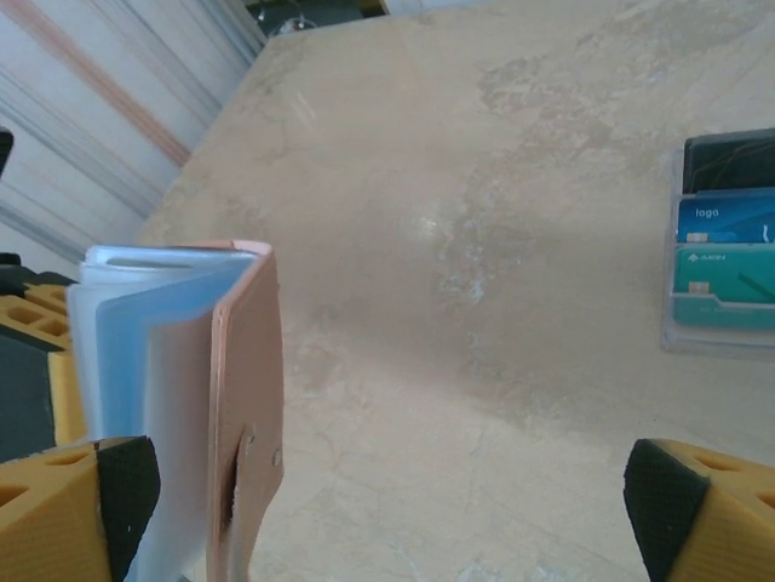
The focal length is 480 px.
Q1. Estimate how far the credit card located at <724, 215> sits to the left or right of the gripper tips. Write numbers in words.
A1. twenty centimetres right

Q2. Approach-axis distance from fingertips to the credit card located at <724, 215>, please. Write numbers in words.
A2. twenty-one centimetres

